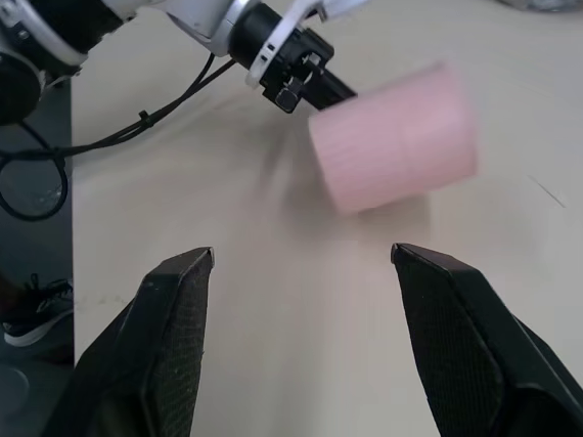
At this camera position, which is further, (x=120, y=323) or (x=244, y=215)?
(x=244, y=215)

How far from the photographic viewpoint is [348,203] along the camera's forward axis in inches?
9.86

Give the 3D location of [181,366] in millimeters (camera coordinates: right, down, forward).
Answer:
(-19, 26, 69)

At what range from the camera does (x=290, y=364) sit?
232 mm

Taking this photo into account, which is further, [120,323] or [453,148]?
[453,148]

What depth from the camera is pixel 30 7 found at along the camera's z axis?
0.248m

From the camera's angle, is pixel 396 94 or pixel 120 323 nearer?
pixel 120 323

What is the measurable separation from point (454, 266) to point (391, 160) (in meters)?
0.163

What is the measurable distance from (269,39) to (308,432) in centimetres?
24.1

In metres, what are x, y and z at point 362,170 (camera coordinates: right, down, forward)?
(0.041, -0.028, 0.237)

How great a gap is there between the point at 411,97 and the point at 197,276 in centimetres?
19.0

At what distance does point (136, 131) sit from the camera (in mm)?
364

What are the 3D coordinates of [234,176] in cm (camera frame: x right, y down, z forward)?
(-4.7, -3.5, 33.8)

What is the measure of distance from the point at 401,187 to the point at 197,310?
0.187m

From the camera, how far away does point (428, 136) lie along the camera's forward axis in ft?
0.748

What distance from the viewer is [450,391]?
7.0cm

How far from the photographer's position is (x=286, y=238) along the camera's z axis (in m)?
0.295

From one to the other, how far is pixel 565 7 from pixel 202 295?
611mm

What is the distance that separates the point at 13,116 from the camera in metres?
0.274

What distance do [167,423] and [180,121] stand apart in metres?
0.352

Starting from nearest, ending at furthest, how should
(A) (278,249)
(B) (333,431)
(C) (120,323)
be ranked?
(C) (120,323)
(B) (333,431)
(A) (278,249)

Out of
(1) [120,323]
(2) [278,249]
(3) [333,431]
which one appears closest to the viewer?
(1) [120,323]

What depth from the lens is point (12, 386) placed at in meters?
0.375
